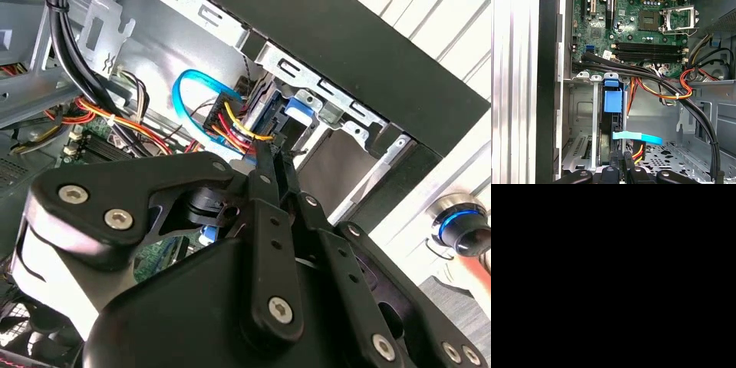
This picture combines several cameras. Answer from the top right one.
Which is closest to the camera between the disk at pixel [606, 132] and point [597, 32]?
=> the disk at pixel [606, 132]
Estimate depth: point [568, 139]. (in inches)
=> approximately 12.6in
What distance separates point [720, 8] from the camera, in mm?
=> approximately 258mm
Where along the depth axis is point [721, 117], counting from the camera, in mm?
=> approximately 236mm
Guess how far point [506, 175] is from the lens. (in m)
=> approximately 0.340m
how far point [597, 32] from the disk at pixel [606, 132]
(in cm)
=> approximately 22.0cm
